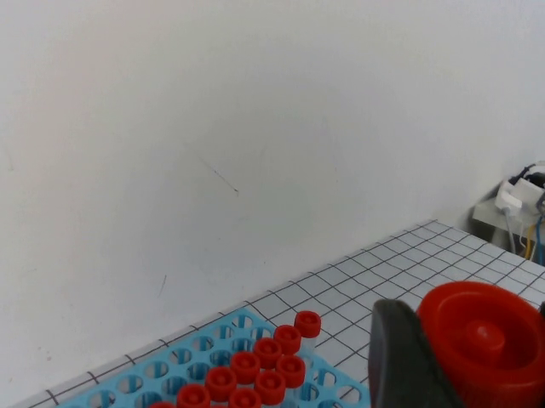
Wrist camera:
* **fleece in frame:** No
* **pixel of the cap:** (482, 339)
